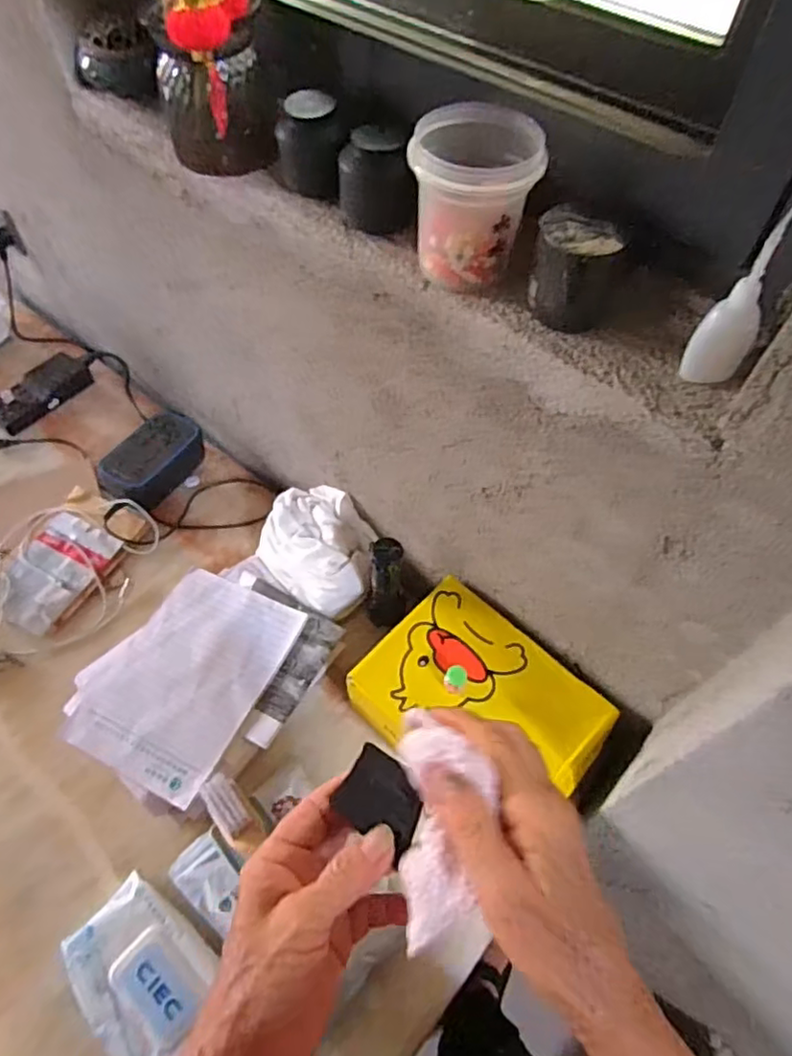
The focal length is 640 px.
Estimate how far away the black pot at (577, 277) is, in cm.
47.5
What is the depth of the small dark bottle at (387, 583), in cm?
81.8
